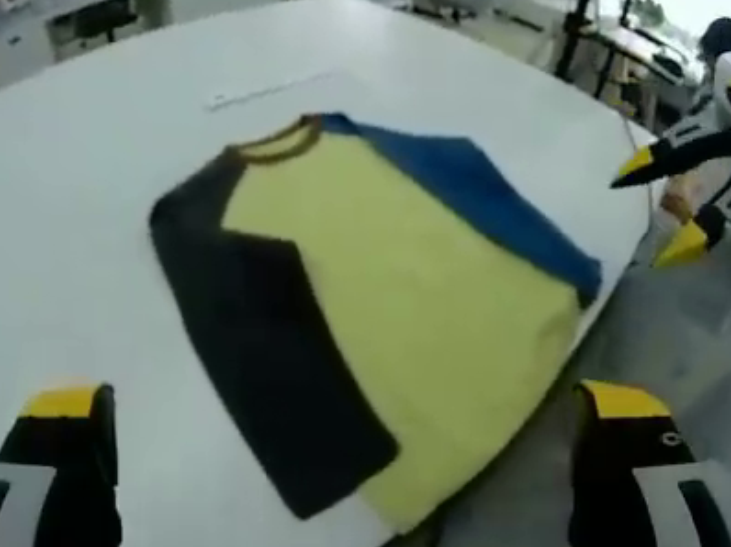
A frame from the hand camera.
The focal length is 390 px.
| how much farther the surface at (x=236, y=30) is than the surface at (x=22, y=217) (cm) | 45 |
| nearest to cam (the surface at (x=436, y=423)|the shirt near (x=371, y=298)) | surface at (x=436, y=423) |
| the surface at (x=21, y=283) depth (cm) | 30 |
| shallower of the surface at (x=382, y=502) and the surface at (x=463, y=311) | surface at (x=382, y=502) |
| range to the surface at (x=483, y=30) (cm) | 352 |
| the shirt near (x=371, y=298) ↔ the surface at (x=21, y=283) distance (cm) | 37 |
